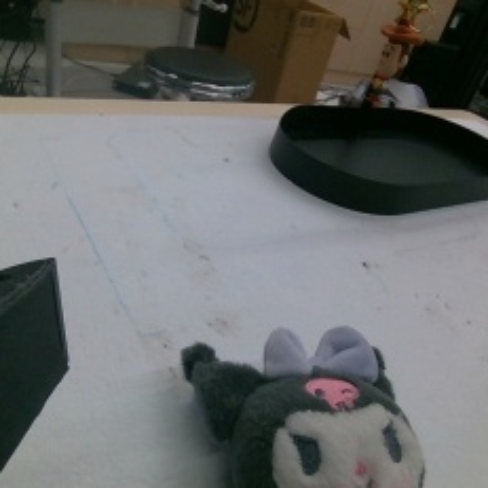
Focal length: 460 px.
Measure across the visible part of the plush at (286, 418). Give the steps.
True size: about 7.0 cm
Edges: (207, 421), (404, 415)
Size in pixels = sqrt((404 - 207)^2 + (421 - 415)^2) = 197 px
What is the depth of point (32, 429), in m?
0.18
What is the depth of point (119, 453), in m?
0.18
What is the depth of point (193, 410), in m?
0.20
